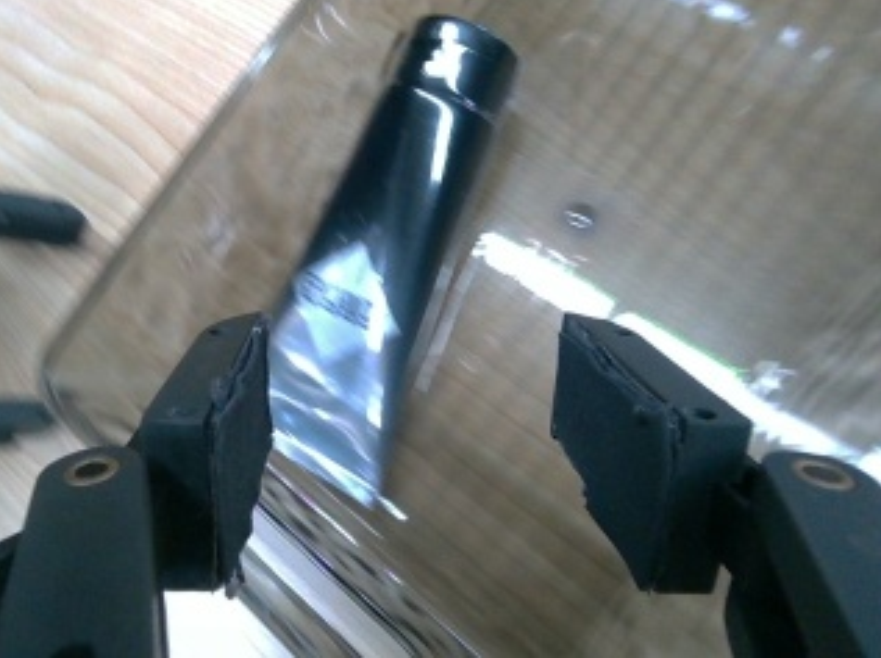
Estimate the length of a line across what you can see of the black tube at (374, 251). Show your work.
Physical size ≈ 4.0 cm
Opposite edges: (315, 233), (437, 270)
Size in the image = √((437 - 315)² + (270 - 233)²) = 127 px
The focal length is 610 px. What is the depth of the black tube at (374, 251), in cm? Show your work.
Depth = focal length · physical size / size in the image = 610 · 4.0 / 127 = 19.2 cm
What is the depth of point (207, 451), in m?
0.070
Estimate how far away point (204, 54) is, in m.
0.250
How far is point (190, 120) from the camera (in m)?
0.246
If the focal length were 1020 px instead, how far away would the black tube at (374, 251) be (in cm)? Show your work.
Depth = focal length · physical size / size in the image = 1020 · 4.0 / 127 = 32.1 cm
